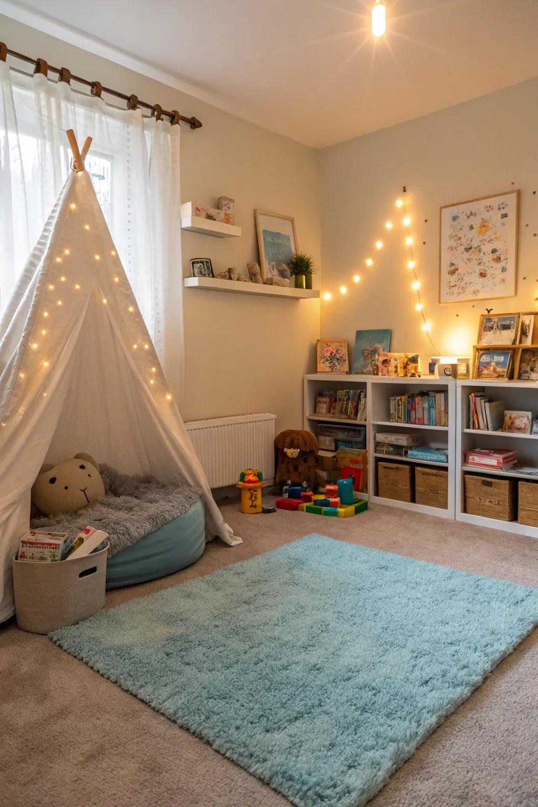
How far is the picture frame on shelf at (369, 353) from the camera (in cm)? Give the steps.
Opposite edges: (371, 329), (371, 374)
Physical span ~ 35.2 cm
Span in pixels = 374 - 329 = 45 px
Focal length ~ 580 px
Distance from the camera = focal length * physical span / span in pixels = 580 * 35.2 / 45 = 453.7 cm
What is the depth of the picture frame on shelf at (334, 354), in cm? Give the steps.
Opposite edges: (332, 339), (332, 373)
Physical span ~ 27.5 cm
Span in pixels = 373 - 339 = 34 px
Distance from the camera = focal length * physical span / span in pixels = 580 * 27.5 / 34 = 469.1 cm
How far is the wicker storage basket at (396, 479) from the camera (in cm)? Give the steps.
Opposite edges: (395, 463), (395, 500)
Physical span ~ 26.6 cm
Span in pixels = 500 - 463 = 37 px
Distance from the camera = focal length * physical span / span in pixels = 580 * 26.6 / 37 = 417.0 cm
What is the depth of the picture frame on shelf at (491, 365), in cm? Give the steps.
Opposite edges: (474, 364), (512, 364)
Physical span ~ 24.0 cm
Span in pixels = 512 - 474 = 38 px
Distance from the camera = focal length * physical span / span in pixels = 580 * 24.0 / 38 = 366.3 cm
